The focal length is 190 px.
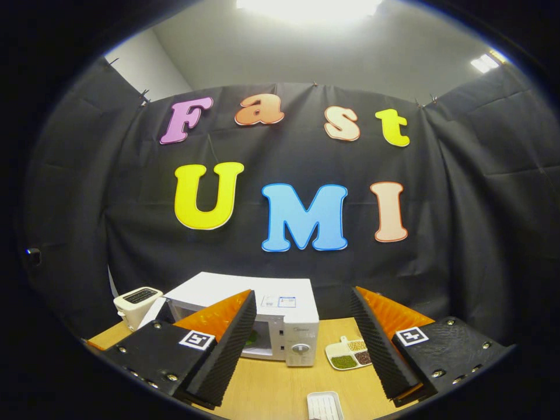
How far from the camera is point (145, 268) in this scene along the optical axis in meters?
0.666

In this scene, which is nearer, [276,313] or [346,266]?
[276,313]

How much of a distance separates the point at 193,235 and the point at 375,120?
1056 mm

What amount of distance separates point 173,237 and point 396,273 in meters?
0.992

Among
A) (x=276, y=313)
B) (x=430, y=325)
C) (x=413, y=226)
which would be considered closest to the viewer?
(x=430, y=325)

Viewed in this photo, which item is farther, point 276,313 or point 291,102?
point 291,102

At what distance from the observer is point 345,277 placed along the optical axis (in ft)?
2.264

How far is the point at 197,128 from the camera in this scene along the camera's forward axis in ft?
2.385

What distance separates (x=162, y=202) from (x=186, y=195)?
13.4 cm

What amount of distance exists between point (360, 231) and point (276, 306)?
498 millimetres

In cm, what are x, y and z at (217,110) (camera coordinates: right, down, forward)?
(-31.2, -53.8, 73.9)

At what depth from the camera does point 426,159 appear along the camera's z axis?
0.703m

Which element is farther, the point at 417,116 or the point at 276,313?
the point at 417,116

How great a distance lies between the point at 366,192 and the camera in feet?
2.412

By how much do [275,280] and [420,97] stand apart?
1.491m

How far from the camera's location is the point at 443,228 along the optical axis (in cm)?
61.3

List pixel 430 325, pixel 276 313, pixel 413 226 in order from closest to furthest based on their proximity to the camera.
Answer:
pixel 430 325
pixel 276 313
pixel 413 226

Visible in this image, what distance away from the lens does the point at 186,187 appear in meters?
0.696

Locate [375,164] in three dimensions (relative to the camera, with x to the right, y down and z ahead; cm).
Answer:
(43.1, -24.1, 74.3)

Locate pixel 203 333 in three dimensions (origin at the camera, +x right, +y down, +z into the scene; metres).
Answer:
(-0.045, 0.077, 0.075)

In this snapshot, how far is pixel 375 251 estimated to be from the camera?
0.700 m

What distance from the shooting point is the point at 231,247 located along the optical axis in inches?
27.93

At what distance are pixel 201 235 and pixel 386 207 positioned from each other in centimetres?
79.3
